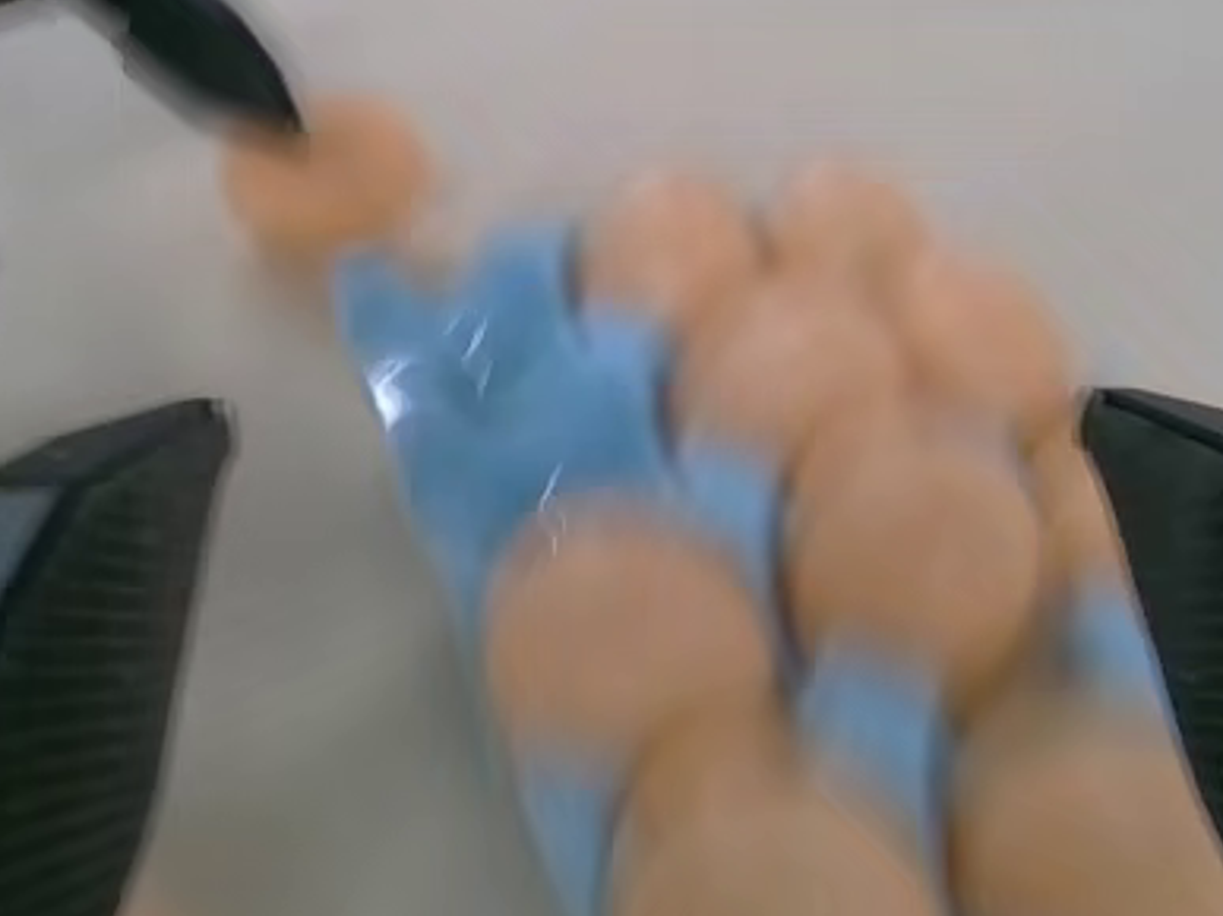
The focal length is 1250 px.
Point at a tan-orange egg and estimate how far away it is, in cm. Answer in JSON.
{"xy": [624, 626], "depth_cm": 17.8}
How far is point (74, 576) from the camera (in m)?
0.07
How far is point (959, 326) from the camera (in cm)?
25.2
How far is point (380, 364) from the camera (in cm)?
23.7
